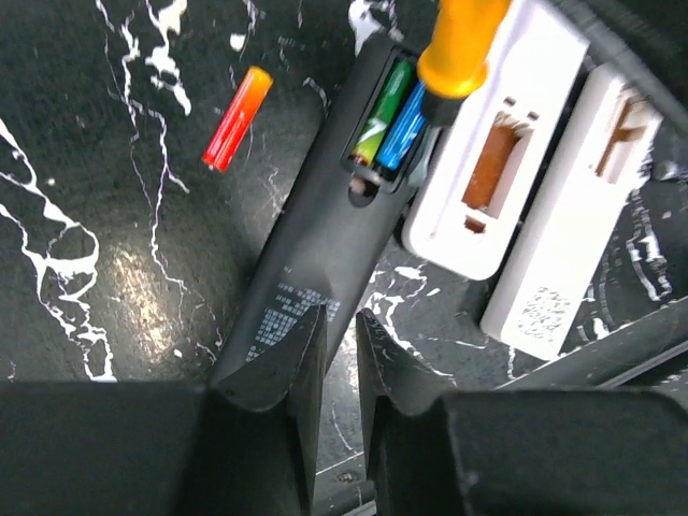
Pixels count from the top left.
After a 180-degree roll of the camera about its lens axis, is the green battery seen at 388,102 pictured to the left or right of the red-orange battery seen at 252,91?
left
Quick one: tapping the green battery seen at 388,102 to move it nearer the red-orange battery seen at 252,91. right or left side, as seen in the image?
right
